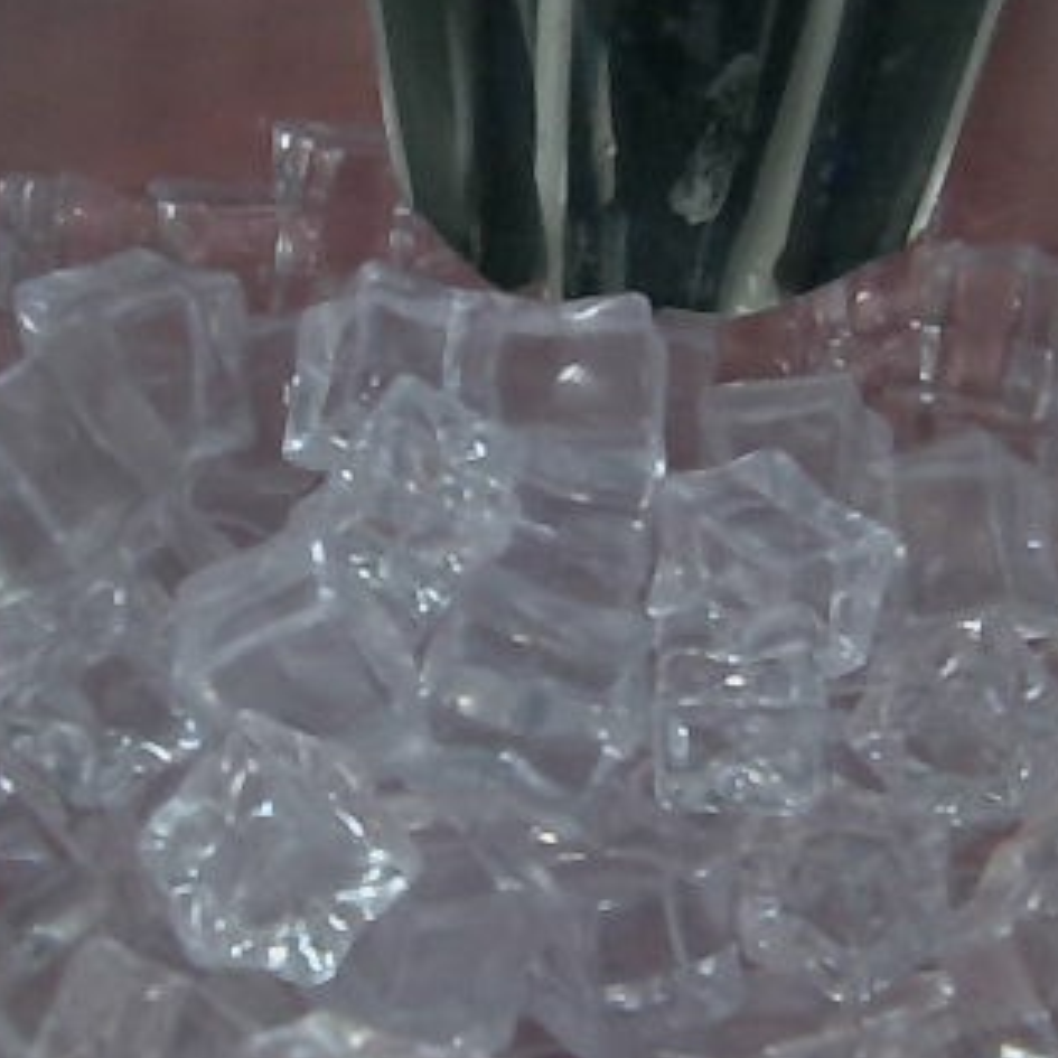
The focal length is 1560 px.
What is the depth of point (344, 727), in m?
0.172
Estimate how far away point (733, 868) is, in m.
0.180
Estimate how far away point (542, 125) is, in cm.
19.1
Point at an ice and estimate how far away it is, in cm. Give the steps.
Location: (277, 858)
Edges: (190, 957), (352, 764)
Span in pixels = sqrt((352 - 190)^2 + (957 - 764)^2) = 252 px
Actual span: about 2.7 cm
Distance from the camera = focal length * actual span / span in pixels = 1560 * 2.7 / 252 = 16.7 cm
